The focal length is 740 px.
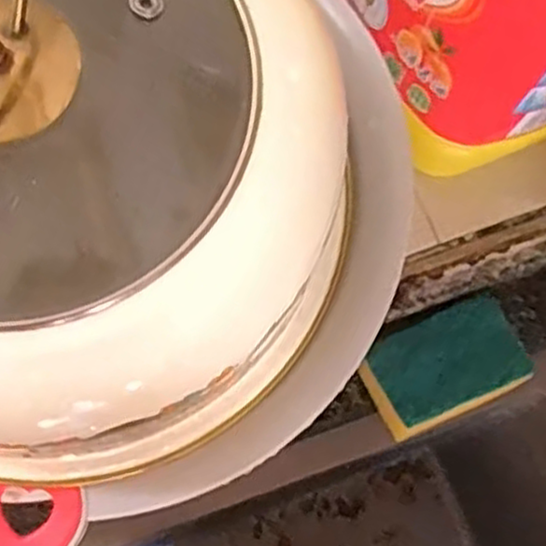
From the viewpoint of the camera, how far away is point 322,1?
13.30 inches

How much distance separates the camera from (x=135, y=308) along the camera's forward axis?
223 millimetres

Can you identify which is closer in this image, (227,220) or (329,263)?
(227,220)

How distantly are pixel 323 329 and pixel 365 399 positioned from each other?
19.3 centimetres

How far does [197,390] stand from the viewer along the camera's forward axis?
23.8cm

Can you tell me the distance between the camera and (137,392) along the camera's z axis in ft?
0.748

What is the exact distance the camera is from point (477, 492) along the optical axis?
750 millimetres

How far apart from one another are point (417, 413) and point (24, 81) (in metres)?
0.307

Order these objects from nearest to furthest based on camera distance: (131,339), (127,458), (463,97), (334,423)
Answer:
(131,339)
(127,458)
(463,97)
(334,423)

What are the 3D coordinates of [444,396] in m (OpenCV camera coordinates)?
(0.100, 0.075, 0.454)

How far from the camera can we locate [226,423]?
283 millimetres

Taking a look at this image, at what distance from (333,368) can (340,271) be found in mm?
41

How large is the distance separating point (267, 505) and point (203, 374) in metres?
0.438

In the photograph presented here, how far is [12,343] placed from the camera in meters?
0.214

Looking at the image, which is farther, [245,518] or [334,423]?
[245,518]

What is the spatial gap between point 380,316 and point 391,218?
0.040m

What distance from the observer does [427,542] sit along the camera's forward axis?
2.120 ft

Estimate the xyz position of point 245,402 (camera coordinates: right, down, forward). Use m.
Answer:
(-0.011, 0.051, 0.286)

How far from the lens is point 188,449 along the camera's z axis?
279mm

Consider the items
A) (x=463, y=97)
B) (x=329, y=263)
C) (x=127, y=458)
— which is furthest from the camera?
(x=463, y=97)

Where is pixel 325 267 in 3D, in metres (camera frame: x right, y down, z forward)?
(0.020, -0.001, 0.303)

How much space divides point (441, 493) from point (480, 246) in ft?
0.898

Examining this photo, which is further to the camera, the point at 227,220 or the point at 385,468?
the point at 385,468
